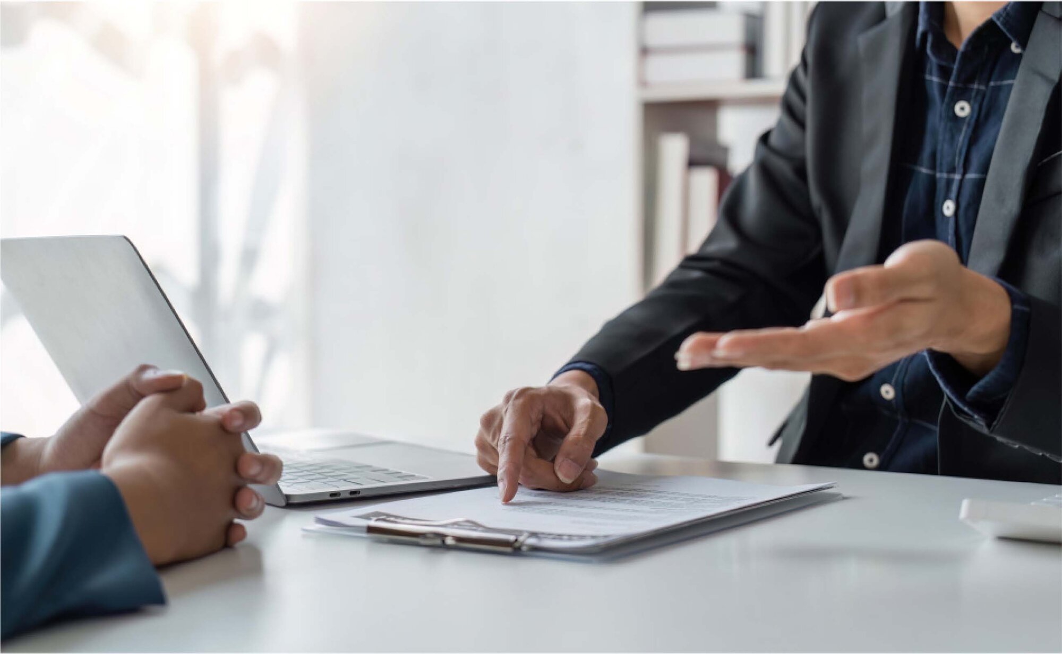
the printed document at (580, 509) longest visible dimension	0.326 metres
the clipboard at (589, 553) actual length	0.317 metres
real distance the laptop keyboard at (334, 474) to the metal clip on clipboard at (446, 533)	0.250 metres
